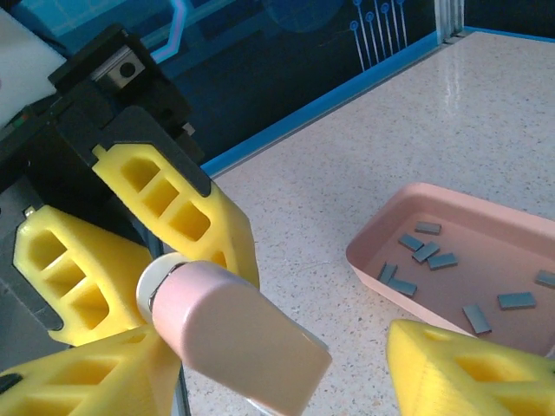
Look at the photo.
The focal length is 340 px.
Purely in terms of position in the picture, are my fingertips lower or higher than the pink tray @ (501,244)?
lower
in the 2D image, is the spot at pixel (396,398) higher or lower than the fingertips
lower
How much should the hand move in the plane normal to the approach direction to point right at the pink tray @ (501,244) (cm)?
right: 21.8 cm / down: 10.5 cm
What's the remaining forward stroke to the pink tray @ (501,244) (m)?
about 0.217 m
